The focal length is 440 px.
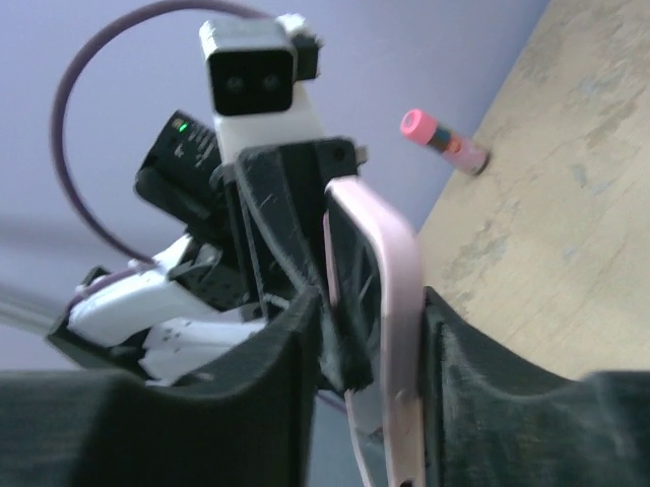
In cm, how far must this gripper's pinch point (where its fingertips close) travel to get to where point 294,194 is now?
9.4

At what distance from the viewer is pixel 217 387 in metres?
0.070

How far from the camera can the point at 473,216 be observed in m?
0.586

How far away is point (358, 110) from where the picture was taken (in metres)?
0.700

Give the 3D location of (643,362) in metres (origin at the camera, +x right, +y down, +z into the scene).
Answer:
(0.223, 0.084, 0.282)

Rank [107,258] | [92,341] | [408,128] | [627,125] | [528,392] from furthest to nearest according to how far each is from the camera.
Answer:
[107,258] → [408,128] → [92,341] → [627,125] → [528,392]

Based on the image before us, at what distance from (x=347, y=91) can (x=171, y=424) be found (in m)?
0.694

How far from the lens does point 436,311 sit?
0.115 metres

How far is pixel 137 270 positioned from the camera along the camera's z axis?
1.439 feet

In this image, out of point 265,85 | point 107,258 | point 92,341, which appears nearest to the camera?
point 265,85

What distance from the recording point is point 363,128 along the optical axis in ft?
2.322

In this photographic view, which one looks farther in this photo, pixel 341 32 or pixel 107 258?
pixel 107 258

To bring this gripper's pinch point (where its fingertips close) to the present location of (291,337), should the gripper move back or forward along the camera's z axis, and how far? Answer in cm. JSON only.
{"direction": "back", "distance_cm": 4.9}

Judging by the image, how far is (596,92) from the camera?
45.0 cm

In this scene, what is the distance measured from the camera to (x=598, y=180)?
15.51 inches

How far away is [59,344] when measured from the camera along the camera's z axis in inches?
18.73

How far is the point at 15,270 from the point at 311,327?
0.768 m

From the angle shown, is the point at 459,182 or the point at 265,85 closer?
the point at 265,85

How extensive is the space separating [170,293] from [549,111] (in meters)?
0.477

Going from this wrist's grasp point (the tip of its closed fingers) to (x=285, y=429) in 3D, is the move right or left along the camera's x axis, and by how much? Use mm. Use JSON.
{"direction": "left", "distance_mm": 23}

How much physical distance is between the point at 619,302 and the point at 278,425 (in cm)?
33.7

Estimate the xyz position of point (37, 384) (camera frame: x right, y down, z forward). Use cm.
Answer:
(-2.2, 1.1, 3.7)

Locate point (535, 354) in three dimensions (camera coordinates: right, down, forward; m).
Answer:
(0.192, 0.102, 0.381)

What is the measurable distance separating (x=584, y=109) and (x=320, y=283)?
42.3 centimetres

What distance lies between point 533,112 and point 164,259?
481mm

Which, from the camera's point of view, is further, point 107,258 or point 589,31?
point 107,258

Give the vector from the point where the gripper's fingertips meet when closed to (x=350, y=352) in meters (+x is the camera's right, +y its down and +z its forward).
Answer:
(-0.005, 0.027, 0.031)
